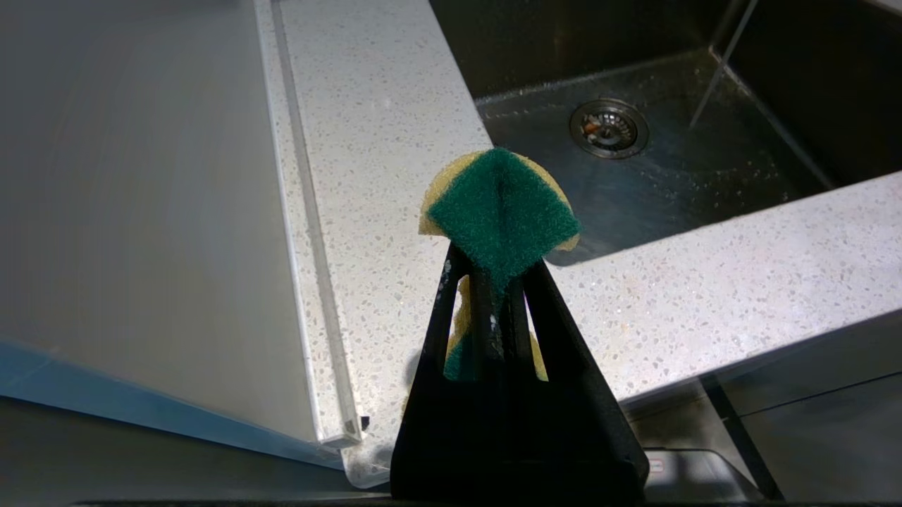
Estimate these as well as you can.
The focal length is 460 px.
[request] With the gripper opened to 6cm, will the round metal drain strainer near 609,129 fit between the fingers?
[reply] No
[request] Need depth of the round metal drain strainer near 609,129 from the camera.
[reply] Depth: 69.7cm.
